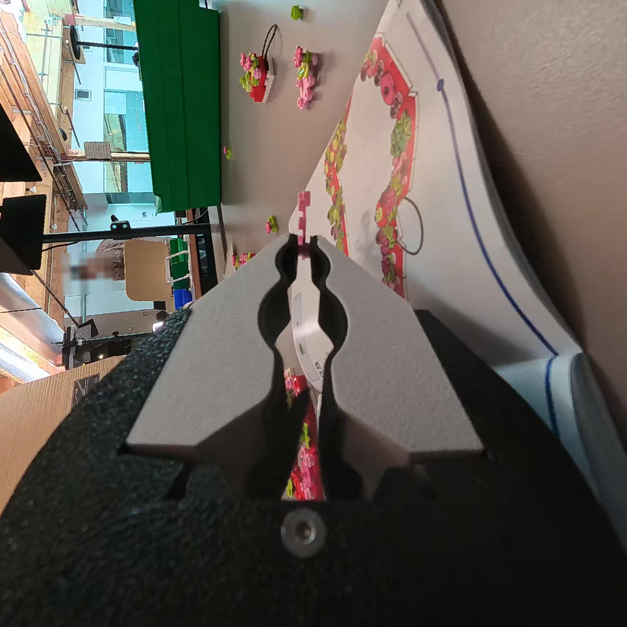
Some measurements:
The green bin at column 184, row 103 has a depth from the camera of 474 millimetres.
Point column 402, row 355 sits 85 millimetres from the camera.
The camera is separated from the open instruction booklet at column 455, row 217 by 102 millimetres.
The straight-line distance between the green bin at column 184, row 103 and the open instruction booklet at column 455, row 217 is 507 millimetres.
